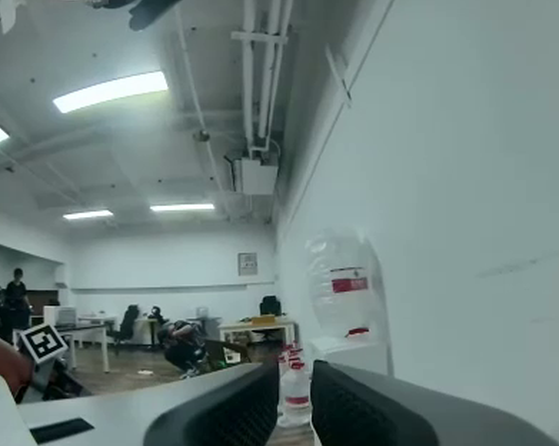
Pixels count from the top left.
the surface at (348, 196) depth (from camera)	123.6 centimeters
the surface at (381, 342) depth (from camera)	74.4 centimeters
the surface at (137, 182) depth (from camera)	392.9 centimeters
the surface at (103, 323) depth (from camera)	383.3 centimeters
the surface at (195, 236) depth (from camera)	495.4 centimeters
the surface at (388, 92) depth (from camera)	80.7 centimeters
